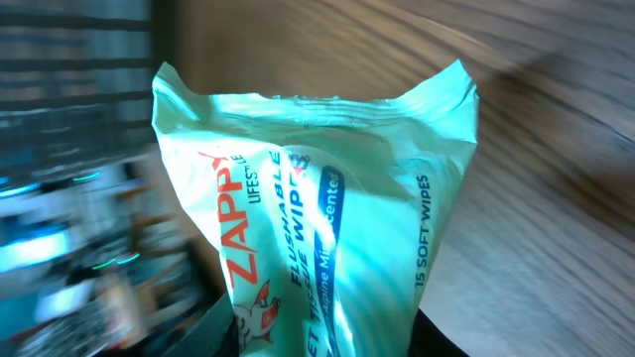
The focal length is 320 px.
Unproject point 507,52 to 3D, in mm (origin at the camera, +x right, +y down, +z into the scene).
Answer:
(73, -47, 120)

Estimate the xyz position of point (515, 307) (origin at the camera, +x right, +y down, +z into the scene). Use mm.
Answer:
(86, 56, 136)

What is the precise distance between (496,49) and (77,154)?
379 mm

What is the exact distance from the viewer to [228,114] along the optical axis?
0.089 metres

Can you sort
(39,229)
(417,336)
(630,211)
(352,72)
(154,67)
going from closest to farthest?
(417,336) → (630,211) → (352,72) → (154,67) → (39,229)

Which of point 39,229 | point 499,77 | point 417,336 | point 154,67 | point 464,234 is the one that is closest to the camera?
point 417,336

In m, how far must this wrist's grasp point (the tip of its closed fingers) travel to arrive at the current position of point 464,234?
0.088

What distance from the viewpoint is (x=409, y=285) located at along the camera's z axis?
2.41 inches

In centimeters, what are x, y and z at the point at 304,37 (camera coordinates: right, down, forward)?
(-0.7, -8.9, 20.4)

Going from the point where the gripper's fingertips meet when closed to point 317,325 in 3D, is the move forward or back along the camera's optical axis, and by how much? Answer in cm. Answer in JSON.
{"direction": "back", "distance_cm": 2.9}

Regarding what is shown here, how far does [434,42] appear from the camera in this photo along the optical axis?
0.141m

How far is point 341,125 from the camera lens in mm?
84

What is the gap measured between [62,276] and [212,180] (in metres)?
1.959

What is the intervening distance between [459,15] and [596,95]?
58 mm

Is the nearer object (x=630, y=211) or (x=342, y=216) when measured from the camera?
(x=342, y=216)

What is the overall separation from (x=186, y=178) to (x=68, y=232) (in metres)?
2.580

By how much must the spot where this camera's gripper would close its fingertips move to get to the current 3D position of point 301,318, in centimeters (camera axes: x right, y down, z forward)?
(-0.3, -0.5, -2.7)

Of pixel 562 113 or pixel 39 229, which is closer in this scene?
pixel 562 113

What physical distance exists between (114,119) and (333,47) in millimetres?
272

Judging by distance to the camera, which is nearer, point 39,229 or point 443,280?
point 443,280

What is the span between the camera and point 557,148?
0.375 feet

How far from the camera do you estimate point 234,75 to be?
0.282 metres

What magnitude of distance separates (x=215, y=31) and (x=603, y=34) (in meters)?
0.280

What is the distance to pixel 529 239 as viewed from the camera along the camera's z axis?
127mm

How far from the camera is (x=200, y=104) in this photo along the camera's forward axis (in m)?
0.092

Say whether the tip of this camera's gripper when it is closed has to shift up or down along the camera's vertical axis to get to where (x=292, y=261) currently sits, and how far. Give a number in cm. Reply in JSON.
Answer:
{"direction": "up", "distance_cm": 1.7}

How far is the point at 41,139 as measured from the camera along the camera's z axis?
0.298m
